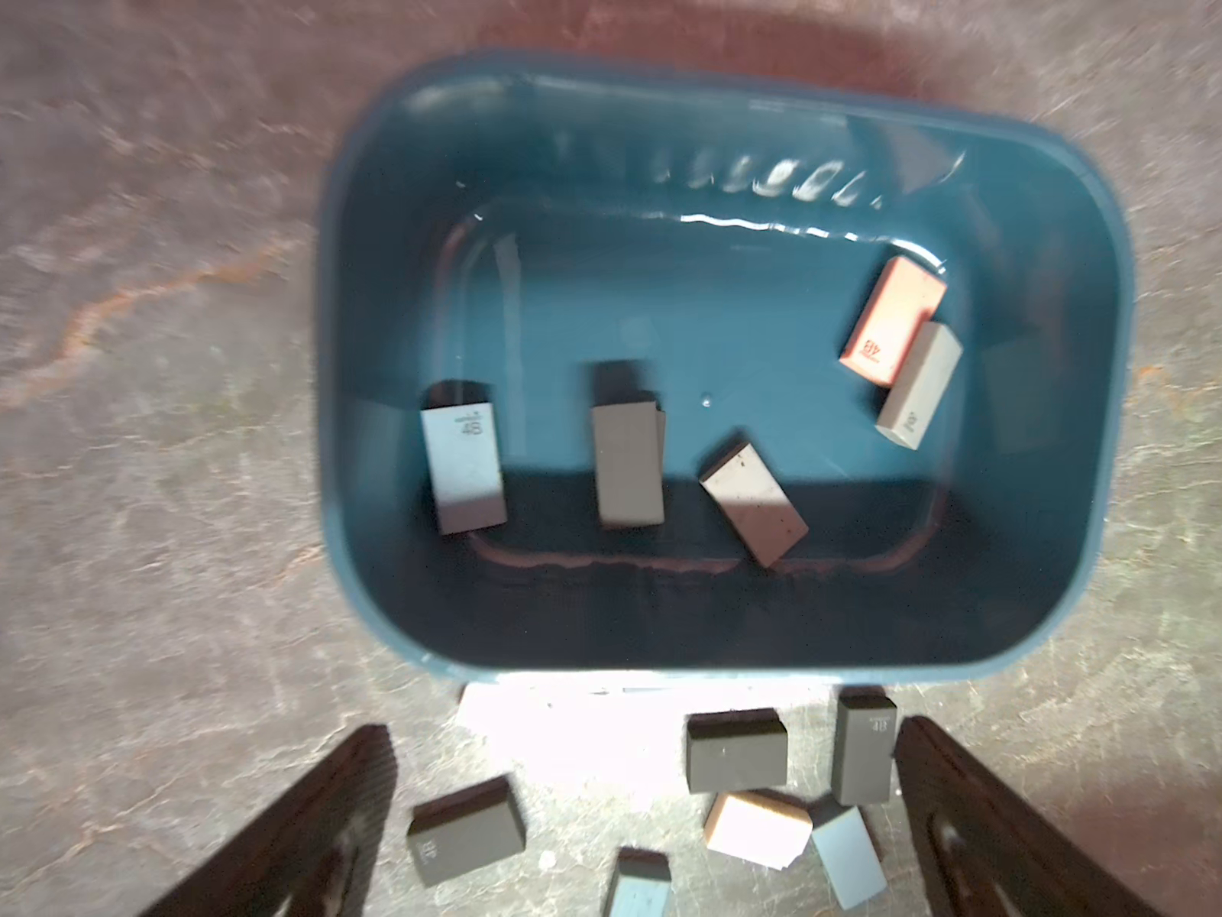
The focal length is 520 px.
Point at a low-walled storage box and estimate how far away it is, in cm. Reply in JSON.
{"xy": [330, 317], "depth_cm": 13.5}
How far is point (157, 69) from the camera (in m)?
0.181
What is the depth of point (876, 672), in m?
0.166
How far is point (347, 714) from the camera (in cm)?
21.5
